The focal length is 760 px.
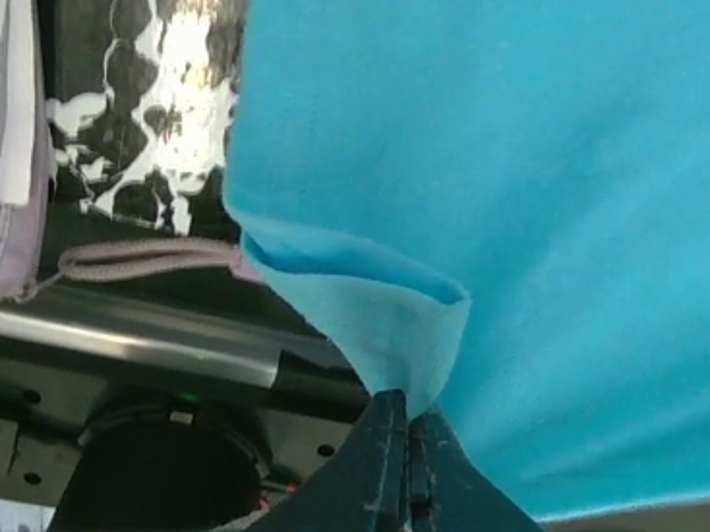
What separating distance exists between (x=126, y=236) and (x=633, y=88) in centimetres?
15.4

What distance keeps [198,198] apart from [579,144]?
0.11 metres

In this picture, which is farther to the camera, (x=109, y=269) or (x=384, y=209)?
(x=109, y=269)

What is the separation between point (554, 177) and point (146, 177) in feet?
0.39

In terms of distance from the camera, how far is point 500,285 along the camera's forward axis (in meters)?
0.22

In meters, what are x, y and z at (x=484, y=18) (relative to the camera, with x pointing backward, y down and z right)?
(-0.193, -0.063, 0.033)

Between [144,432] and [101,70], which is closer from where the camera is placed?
[101,70]

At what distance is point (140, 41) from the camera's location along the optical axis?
8.15 inches

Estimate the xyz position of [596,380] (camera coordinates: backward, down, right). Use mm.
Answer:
(-232, 36, 77)

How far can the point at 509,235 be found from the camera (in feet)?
0.71

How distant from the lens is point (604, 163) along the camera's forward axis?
20.7cm

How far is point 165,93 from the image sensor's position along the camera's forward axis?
214 mm

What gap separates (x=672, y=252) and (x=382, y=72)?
0.10m

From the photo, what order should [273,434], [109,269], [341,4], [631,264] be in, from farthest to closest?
1. [273,434]
2. [109,269]
3. [631,264]
4. [341,4]

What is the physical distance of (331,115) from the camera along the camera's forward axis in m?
0.21

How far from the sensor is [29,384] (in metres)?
0.26

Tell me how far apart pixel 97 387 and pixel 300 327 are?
0.07 metres

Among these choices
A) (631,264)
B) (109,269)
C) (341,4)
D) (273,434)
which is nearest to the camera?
(341,4)

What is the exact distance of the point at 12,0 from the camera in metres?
0.19

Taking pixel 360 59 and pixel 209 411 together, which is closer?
pixel 360 59

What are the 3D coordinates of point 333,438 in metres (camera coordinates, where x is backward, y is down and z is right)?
(-0.112, 0.026, -0.003)

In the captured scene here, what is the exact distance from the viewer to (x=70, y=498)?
0.709ft

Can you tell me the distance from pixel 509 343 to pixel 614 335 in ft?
0.11
